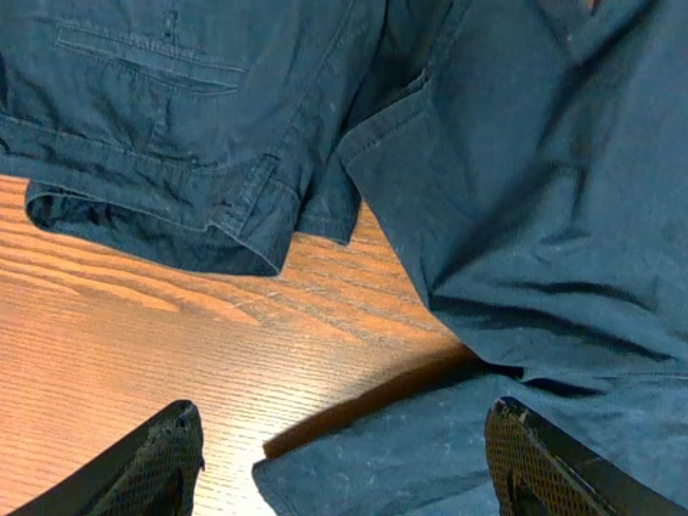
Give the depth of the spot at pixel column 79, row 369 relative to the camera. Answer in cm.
33.5 centimetres
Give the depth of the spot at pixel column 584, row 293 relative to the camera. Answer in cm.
30.0 centimetres
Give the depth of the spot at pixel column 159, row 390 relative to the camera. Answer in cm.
33.1 centimetres
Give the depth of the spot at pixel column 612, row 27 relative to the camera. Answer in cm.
29.8 centimetres
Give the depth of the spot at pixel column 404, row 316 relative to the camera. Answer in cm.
32.4 centimetres
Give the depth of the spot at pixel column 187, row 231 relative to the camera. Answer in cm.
31.5 centimetres
